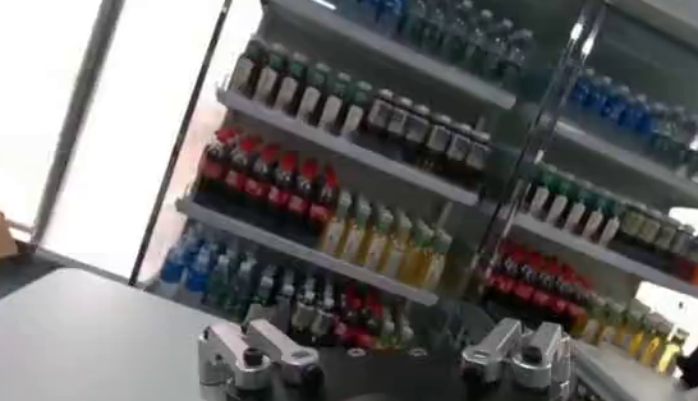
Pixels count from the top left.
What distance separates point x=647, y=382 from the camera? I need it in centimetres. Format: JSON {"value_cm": 114.8}
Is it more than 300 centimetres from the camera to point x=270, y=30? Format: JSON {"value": false}
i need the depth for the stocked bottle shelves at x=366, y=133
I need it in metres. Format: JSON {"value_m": 1.377}
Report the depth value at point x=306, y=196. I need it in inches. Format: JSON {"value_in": 52.6}
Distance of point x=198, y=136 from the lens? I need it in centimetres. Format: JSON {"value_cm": 157.5}
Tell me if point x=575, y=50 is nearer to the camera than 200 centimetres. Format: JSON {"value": true}
